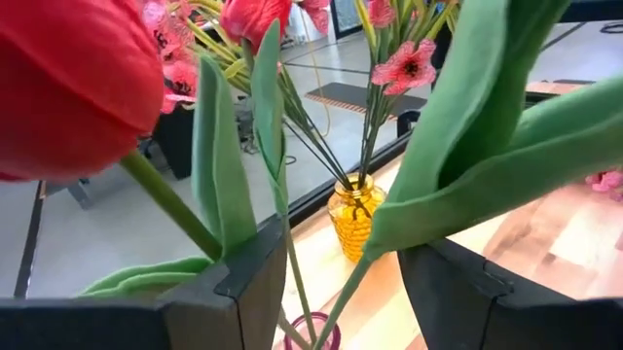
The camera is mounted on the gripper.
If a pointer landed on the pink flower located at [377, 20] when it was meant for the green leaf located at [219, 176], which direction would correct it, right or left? Left
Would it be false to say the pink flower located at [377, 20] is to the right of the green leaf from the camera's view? No
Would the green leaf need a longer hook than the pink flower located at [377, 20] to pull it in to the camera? No
